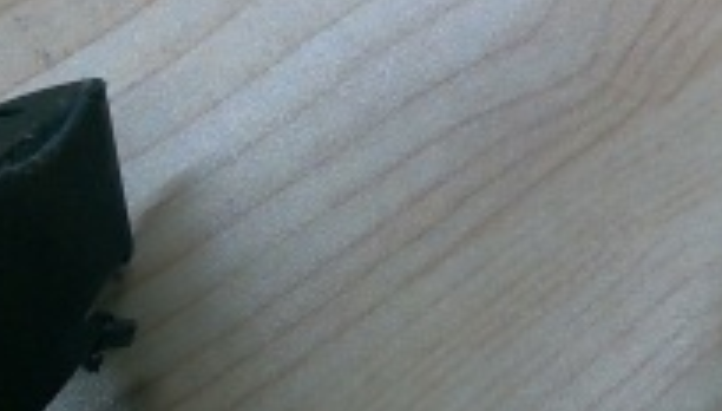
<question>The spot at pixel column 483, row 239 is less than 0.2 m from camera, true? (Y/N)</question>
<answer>Y</answer>
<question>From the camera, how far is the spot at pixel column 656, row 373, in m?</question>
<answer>0.088</answer>
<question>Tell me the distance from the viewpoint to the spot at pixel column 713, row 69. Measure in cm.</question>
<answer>9.8</answer>
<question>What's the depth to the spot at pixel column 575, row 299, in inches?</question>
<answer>3.6</answer>
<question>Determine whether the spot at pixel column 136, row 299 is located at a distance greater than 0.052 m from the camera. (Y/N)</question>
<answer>Y</answer>
